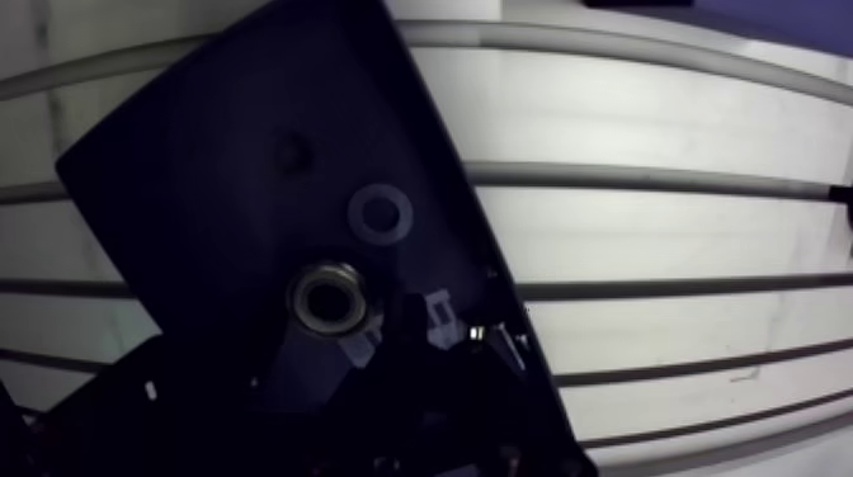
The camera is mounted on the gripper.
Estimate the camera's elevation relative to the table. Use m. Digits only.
0.167
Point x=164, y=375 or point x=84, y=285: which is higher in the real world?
point x=164, y=375
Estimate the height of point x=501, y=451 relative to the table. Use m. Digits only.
0.103
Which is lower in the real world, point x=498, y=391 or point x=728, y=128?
point x=728, y=128
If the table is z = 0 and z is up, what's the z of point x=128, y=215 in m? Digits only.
0.018
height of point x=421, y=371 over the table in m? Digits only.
0.071
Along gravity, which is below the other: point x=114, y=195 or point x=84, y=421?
point x=114, y=195
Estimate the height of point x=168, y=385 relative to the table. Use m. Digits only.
0.076
